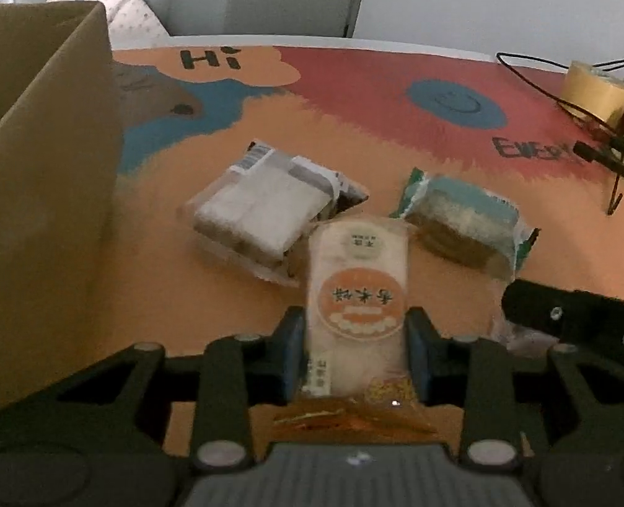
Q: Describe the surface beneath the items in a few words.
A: A colorful painted tabletop
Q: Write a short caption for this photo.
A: Gripper reaching for a wrapped snack
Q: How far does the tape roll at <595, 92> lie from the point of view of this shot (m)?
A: 0.393 m.
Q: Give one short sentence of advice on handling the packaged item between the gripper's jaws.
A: Grip it gently by its sides so that the contents don't get crushed.
